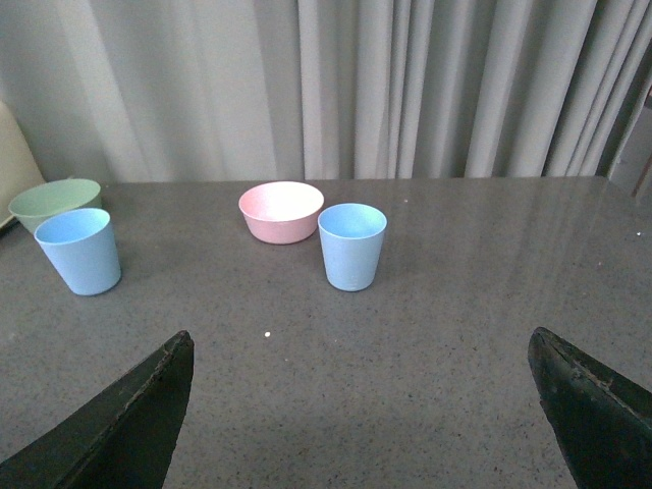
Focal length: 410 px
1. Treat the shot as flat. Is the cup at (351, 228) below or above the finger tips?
above
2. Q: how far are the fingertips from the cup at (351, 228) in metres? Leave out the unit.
0.40
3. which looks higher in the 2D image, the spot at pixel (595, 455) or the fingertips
the fingertips
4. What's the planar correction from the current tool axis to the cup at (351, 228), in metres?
right 0.02; down 0.16
